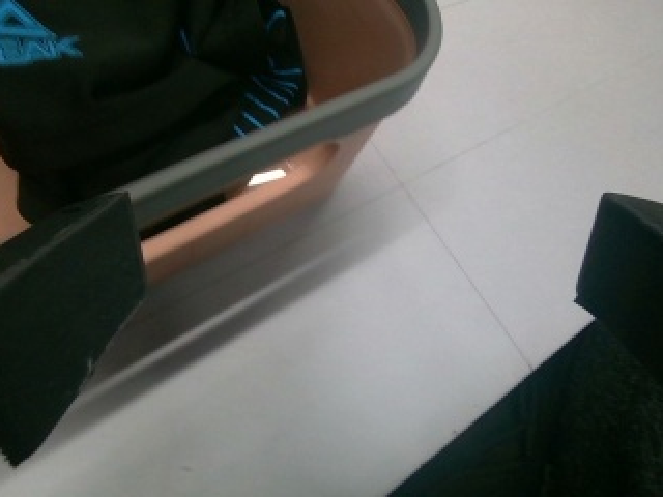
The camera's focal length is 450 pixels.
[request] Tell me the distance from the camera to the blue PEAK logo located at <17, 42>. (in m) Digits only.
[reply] 0.147
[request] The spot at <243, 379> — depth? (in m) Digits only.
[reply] 0.175
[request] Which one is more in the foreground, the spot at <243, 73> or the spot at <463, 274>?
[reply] spot at <243, 73>
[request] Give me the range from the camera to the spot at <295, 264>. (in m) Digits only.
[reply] 0.197
